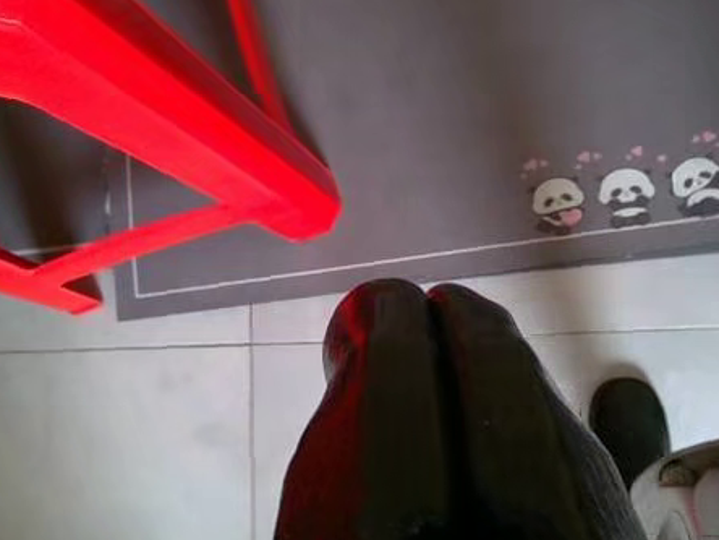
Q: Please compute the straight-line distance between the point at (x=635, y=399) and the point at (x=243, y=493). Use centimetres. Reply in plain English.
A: From the point at (x=635, y=399) to the point at (x=243, y=493) it is 40.1 cm.
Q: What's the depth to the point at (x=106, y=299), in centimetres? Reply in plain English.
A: Relative to the camera, the point at (x=106, y=299) sits at a depth of 73.2 cm.
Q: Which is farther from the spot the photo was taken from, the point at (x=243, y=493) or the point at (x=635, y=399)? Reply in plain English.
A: Comparing the point at (x=635, y=399) and the point at (x=243, y=493), the more distant object is the point at (x=243, y=493).
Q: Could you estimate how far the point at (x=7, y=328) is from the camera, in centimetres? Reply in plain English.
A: Looking through the camera, the point at (x=7, y=328) is about 76.0 cm away.
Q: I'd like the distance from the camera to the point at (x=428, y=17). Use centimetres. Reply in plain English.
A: The depth of the point at (x=428, y=17) is 66.2 cm.
